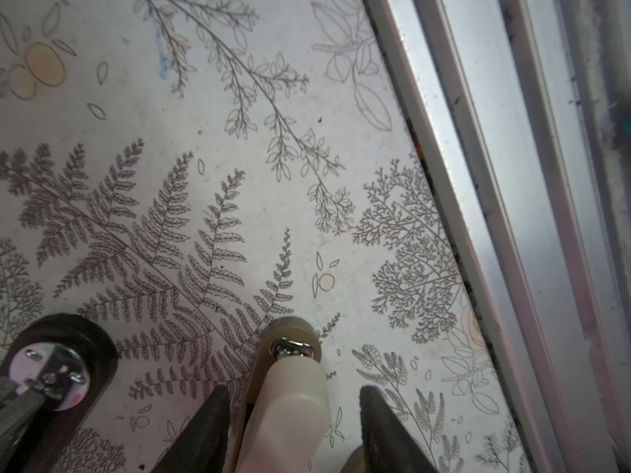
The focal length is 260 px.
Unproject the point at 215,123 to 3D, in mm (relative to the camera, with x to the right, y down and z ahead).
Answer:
(-38, -40, 99)

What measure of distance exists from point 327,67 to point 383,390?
138 mm

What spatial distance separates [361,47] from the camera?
0.10 m

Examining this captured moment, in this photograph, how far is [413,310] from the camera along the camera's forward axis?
0.13 metres

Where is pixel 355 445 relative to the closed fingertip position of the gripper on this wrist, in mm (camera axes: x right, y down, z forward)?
(28, 48, 45)

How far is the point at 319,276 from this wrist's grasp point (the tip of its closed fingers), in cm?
4.6

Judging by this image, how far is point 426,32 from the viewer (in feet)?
0.35

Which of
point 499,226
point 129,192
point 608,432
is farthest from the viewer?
point 608,432

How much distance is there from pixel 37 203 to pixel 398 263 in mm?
147

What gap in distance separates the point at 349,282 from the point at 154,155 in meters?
0.09

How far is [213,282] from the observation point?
4.30 inches

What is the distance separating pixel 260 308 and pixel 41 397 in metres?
0.08

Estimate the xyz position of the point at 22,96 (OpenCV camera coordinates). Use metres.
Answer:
(-0.102, -0.046, 0.087)

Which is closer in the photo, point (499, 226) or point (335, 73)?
point (335, 73)

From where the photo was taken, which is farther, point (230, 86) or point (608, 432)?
point (608, 432)

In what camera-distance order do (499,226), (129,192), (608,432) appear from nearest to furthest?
(129,192), (499,226), (608,432)

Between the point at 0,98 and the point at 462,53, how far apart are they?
16.8cm

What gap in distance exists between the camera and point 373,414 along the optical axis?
0.07 m

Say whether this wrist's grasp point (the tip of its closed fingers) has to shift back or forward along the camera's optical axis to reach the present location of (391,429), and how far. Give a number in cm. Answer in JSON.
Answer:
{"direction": "back", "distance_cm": 2.5}

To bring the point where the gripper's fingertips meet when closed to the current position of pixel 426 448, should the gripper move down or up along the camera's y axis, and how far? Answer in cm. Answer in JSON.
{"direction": "down", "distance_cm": 5.3}

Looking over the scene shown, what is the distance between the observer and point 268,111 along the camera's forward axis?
0.334 feet

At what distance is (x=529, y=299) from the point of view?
0.14 m

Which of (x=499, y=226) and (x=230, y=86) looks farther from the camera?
(x=499, y=226)

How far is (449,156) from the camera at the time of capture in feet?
0.38

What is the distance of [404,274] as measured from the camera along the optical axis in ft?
0.41

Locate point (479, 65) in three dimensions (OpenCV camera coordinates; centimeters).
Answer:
(6.4, -6.3, 11.2)

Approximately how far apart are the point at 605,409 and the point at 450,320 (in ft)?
0.39
